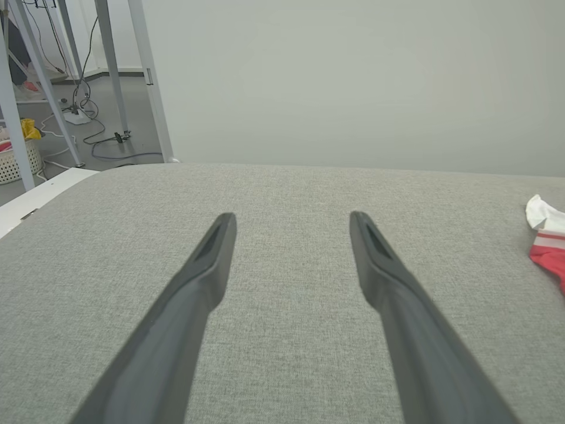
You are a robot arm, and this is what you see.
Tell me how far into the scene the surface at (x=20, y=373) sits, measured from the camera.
About 187 millimeters

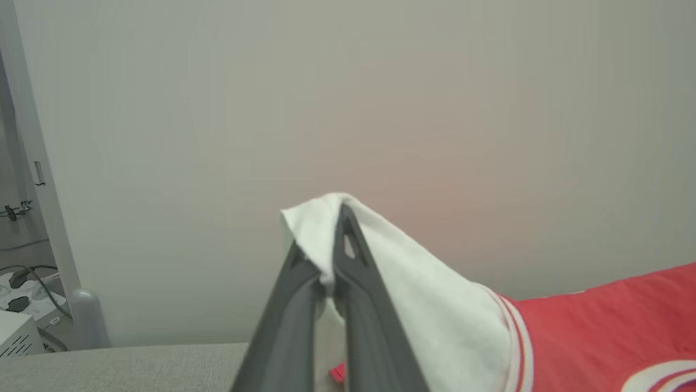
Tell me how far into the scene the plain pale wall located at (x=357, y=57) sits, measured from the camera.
About 412 millimeters

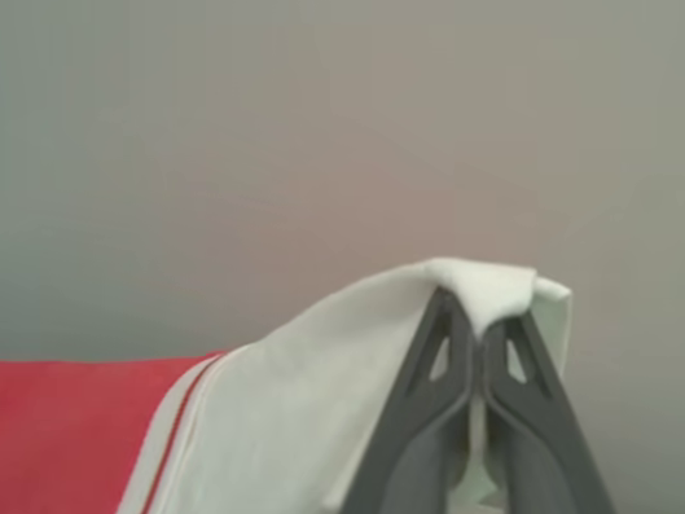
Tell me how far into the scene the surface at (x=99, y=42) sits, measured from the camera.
About 436 millimeters

